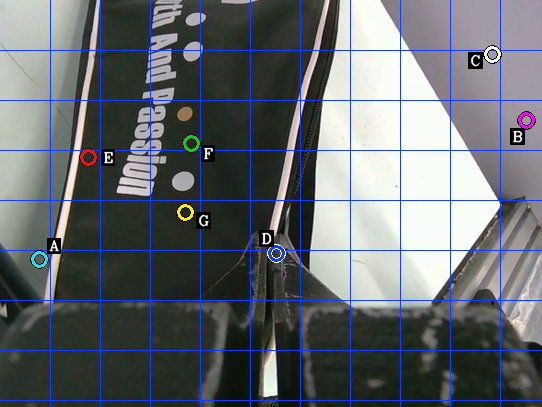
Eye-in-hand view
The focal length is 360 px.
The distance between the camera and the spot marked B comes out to 47.0 centimetres.
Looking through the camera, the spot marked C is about 46.1 centimetres away.
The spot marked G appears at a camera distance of 17.3 centimetres.
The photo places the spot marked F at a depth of 18.6 centimetres.
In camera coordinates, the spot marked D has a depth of 12.0 centimetres.
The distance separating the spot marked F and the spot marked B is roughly 48.7 centimetres.
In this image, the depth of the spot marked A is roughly 18.0 centimetres.
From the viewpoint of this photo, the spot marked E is 18.9 centimetres away.
